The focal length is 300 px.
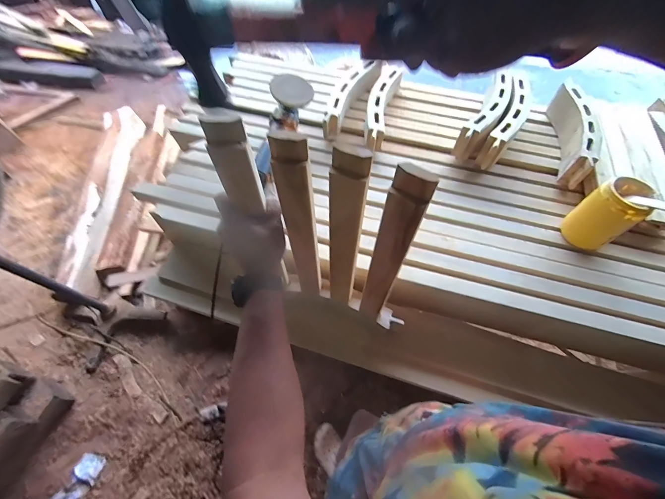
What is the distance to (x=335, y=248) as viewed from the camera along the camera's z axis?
0.46 meters

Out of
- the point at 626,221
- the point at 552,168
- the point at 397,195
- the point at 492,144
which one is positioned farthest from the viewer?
the point at 552,168

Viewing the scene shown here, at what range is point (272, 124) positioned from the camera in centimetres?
78.8

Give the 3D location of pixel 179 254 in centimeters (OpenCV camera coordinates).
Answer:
(-39.4, 1.2, 77.6)

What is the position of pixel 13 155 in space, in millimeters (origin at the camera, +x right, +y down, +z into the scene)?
(-2057, -607, 1944)

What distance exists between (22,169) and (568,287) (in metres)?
2.85

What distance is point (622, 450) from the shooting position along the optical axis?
0.21 m

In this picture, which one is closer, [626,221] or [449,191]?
[626,221]

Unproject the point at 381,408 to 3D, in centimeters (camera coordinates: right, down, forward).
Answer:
(21.0, 68.7, 129.6)

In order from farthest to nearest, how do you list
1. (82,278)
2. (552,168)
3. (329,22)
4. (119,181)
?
(119,181)
(82,278)
(552,168)
(329,22)

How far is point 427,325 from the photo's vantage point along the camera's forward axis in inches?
25.59

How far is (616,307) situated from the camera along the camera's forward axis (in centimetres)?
59.3

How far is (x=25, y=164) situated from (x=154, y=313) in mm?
1469

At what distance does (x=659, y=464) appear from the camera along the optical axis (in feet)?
0.61

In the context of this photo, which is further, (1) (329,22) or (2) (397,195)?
(2) (397,195)

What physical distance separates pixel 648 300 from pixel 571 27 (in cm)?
67.7

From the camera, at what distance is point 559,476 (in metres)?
0.23

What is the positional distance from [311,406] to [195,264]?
34.71 inches

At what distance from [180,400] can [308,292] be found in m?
1.09

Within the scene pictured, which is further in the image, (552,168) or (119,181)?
(119,181)

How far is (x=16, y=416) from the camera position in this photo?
1149mm

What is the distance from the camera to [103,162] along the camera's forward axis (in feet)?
5.82

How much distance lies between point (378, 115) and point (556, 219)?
50.1cm
